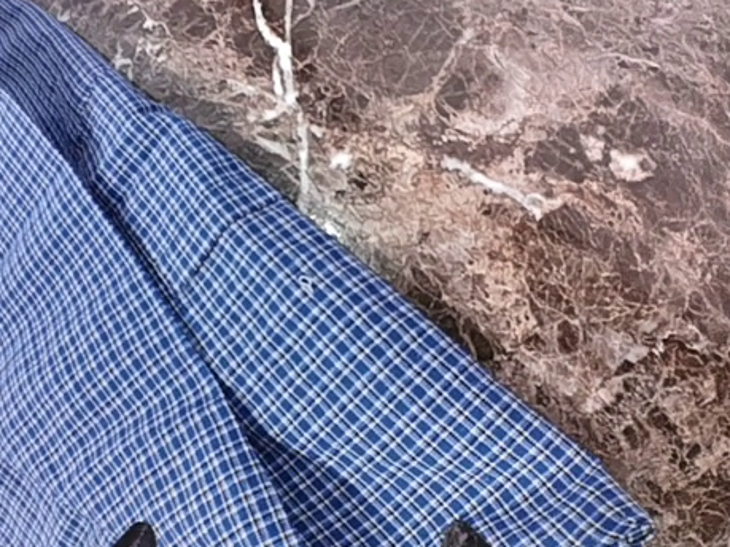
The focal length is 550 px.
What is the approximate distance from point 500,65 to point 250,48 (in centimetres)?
11.6

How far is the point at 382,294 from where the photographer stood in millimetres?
182

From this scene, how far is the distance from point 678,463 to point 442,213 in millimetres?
119

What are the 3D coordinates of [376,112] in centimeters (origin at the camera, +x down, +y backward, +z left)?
(-6.4, -21.0, -0.5)

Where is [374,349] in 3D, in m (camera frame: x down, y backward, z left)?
(0.024, -0.172, -0.003)

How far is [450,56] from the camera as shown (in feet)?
0.67

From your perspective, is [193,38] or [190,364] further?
[193,38]

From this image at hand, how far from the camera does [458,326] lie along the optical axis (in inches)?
7.25

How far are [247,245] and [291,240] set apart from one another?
0.02 m

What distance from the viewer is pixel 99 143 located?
0.741 feet

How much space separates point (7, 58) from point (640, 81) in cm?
36.9

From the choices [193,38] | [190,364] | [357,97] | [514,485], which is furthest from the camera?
[193,38]

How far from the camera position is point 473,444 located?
0.16 metres

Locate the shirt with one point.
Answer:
(352, 328)

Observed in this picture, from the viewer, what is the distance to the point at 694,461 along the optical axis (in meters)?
0.15

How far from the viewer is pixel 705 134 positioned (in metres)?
0.17

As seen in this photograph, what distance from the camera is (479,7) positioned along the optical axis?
20.6 centimetres

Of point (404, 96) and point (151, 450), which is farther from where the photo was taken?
point (404, 96)

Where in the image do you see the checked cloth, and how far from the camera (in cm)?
(123, 368), 20.0 cm
